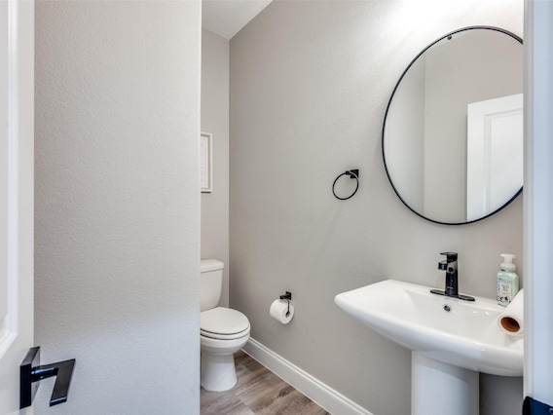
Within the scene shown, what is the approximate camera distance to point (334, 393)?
1604 mm

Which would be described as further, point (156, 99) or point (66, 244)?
point (156, 99)

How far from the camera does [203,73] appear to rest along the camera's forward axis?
2.31 m

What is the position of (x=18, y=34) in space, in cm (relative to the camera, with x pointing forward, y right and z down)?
(44, -41, -27)

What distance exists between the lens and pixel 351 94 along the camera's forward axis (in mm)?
1533

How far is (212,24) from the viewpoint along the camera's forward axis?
2.29 m

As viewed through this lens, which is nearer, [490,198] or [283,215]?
[490,198]

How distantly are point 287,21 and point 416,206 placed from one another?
1549 mm

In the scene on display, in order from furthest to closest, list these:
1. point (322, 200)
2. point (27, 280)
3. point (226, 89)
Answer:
point (226, 89) → point (322, 200) → point (27, 280)

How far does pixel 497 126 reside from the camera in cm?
105

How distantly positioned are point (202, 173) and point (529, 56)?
7.26 feet

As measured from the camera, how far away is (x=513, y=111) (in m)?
1.01

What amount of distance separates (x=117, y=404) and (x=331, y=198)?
133 centimetres

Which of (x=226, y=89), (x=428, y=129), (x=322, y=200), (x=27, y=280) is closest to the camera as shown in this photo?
(x=27, y=280)

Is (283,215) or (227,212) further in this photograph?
(227,212)

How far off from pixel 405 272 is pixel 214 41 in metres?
2.38

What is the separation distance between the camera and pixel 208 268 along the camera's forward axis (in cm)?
212

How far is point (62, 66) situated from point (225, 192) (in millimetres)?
1728

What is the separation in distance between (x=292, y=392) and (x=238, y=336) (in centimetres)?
53

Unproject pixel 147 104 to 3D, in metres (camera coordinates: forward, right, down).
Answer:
(0.94, -0.44, -0.35)

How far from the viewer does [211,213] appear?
2.40m

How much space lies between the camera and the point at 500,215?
1033 millimetres

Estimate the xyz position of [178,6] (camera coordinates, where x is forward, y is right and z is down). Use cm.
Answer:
(99, -35, -72)
